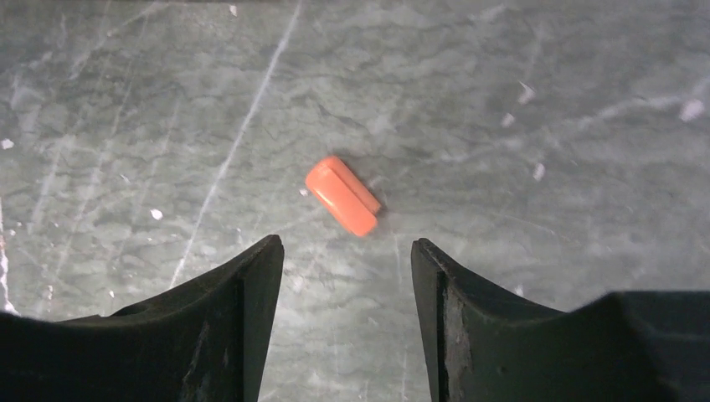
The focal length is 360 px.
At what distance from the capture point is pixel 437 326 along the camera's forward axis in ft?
0.319

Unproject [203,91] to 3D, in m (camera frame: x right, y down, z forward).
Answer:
(-0.092, -0.063, 0.210)

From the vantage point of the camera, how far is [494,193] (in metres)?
0.196

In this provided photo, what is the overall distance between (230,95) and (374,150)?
8.9cm

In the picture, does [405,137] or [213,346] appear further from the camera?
[405,137]

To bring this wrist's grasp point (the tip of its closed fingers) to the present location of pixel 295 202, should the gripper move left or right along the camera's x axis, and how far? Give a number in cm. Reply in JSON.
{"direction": "left", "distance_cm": 3.3}

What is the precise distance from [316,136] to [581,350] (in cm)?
18.0

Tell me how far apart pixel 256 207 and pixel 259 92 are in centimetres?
6.6

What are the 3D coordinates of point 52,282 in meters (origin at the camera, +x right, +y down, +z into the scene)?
(-0.213, 0.057, 0.248)

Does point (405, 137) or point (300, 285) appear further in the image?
point (300, 285)

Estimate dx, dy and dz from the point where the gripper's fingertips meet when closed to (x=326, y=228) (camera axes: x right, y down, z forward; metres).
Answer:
(-0.015, -0.002, 0.064)

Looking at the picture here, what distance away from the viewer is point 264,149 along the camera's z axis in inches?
8.28

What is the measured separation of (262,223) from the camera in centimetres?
21.8

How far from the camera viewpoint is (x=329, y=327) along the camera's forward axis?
0.223 meters

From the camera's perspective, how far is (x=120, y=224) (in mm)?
233

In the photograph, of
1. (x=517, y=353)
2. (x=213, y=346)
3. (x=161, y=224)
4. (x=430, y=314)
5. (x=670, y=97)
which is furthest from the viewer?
(x=161, y=224)

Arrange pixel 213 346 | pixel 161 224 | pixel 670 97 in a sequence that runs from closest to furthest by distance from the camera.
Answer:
pixel 213 346 < pixel 670 97 < pixel 161 224

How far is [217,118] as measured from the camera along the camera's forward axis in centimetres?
21.2

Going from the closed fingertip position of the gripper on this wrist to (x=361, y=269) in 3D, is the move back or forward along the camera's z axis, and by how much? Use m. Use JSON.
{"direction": "forward", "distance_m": 0.065}

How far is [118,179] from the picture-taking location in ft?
0.746

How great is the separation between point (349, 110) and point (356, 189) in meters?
0.045

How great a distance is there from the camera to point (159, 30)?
20.8 centimetres

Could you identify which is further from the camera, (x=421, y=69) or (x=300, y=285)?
(x=300, y=285)

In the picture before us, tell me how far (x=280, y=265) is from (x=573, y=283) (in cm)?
15.8

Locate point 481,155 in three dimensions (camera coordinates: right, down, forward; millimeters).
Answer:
(64, -23, 194)

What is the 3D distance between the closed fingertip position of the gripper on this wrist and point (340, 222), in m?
0.059

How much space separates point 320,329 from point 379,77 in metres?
0.153
